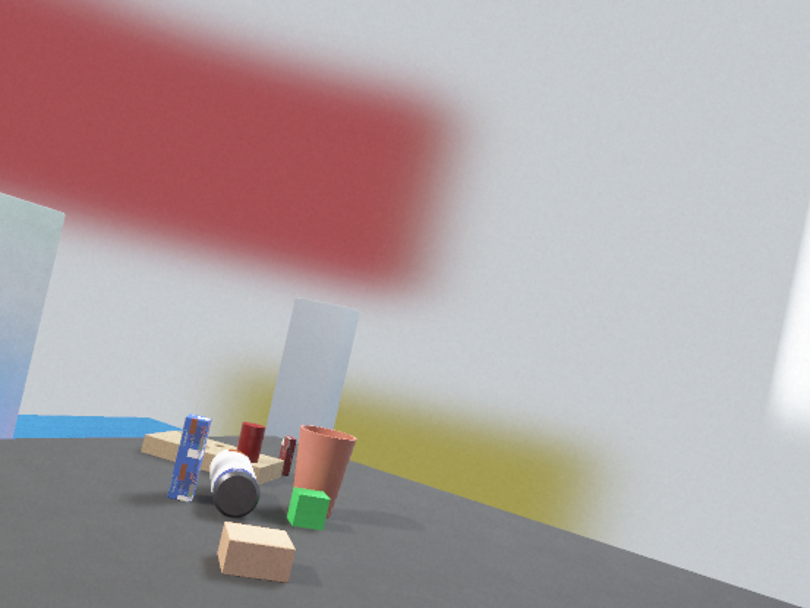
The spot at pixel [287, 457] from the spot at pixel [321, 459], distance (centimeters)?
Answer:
22.8cm
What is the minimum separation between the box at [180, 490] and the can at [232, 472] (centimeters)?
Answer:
1.5cm
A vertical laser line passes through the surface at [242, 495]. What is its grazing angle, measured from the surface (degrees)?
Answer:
0°
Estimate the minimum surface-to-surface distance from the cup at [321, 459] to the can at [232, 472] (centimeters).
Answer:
5.2cm
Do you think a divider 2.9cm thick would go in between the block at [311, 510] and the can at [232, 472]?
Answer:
yes
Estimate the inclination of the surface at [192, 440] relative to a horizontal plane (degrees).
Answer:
90°
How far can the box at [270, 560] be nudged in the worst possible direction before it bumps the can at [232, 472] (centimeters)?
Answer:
12.4cm
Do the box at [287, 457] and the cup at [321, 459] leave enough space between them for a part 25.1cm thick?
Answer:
no
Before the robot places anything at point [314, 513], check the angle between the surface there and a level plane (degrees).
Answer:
90°
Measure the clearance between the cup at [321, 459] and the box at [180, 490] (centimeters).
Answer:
11.4cm
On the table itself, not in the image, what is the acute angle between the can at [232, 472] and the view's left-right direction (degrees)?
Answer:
73°
